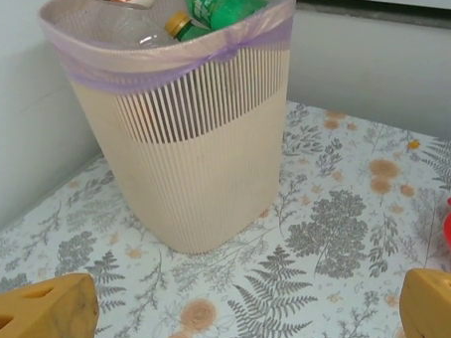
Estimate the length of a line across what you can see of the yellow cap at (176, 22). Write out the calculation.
Real size ≈ 3.1 cm
Edges: (168, 33), (185, 13)
Size in pixels = √((185 − 168)² + (33 − 13)²) = 26 px
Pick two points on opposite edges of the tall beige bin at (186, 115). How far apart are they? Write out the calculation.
Real size ≈ 24.4 cm
Edges: (98, 141), (289, 47)
Size in pixels = √((289 − 98)² + (141 − 47)²) = 213 px
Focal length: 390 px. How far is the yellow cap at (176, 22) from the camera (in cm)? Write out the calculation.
Distance from the camera = focal length × real size ÷ size in pixels = 390 × 3.1 ÷ 26 = 46.5 cm
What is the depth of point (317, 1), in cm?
79.7
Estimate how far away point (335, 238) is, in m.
0.528
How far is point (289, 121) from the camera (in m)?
0.750
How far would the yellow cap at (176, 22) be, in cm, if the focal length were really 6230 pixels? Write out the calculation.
Distance from the camera = focal length × real size ÷ size in pixels = 6230 × 3.1 ÷ 26 = 742.8 cm
